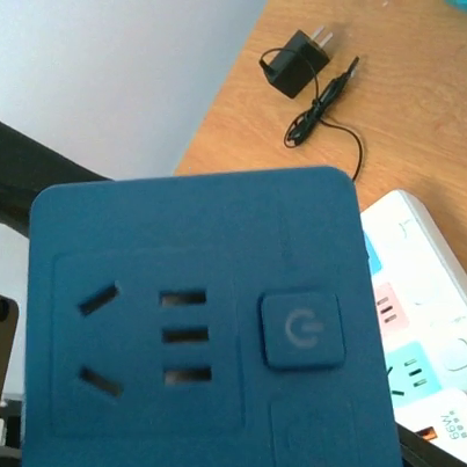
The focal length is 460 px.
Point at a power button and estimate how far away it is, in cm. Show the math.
Position in the image: (303, 330)
Edges: (263, 333), (341, 328)
Size in pixels = sqrt((341 - 263)^2 + (333 - 328)^2) = 78 px
Real size ≈ 1.2 cm
Distance = focal length * real size / size in pixels = 460 * 1.2 / 78 = 7.1 cm
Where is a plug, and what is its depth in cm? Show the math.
Position in the image: (300, 60)
Edges: (287, 44), (316, 73)
Size in pixels = sqrt((316 - 287)^2 + (73 - 44)^2) = 41 px
Real size ≈ 3.9 cm
Distance = focal length * real size / size in pixels = 460 * 3.9 / 41 = 43.8 cm
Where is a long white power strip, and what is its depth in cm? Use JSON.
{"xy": [446, 367], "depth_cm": 24.1}
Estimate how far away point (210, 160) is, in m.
0.541
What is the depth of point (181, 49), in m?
0.595
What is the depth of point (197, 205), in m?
0.080
